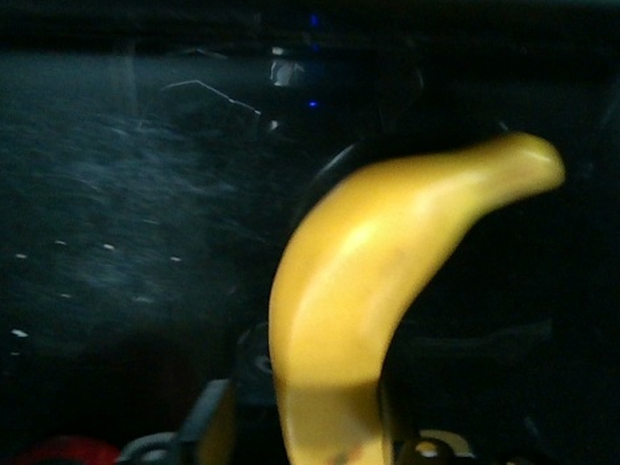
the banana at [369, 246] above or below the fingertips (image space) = above
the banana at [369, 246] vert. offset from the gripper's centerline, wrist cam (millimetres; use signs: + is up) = 54
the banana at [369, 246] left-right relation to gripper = right
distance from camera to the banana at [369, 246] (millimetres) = 145
